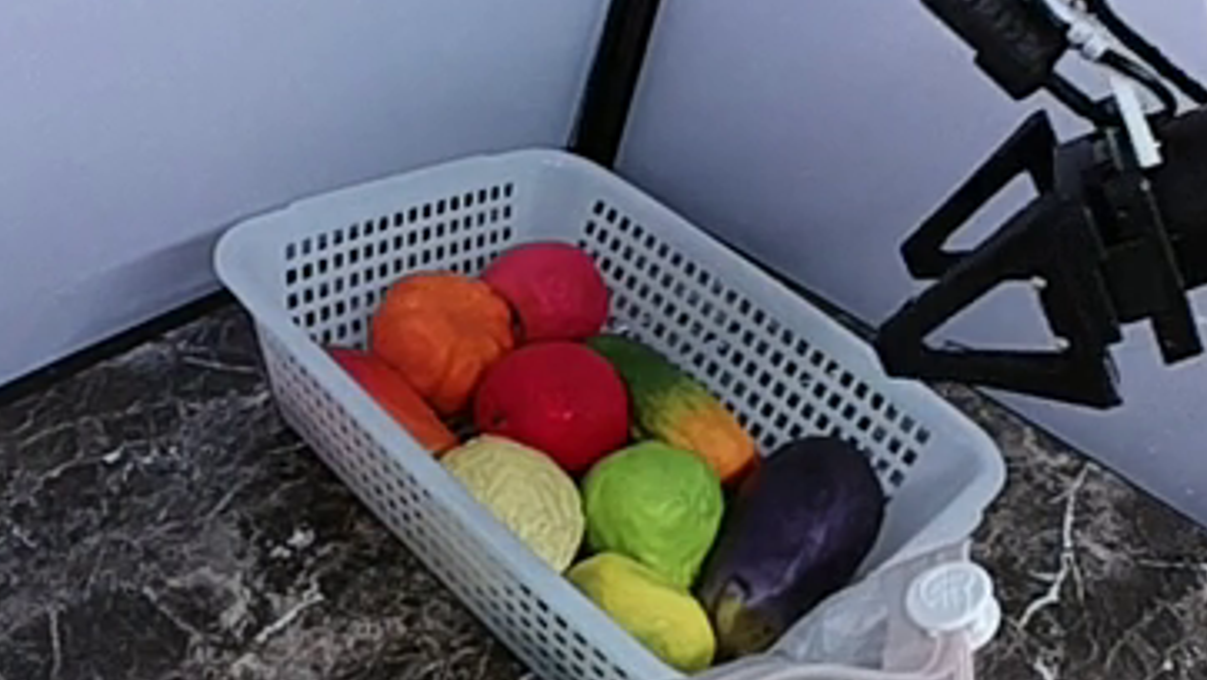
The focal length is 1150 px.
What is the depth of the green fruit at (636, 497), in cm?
54.2
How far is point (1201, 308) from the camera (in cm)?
75.9
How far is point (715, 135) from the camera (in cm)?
95.0
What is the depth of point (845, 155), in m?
0.885
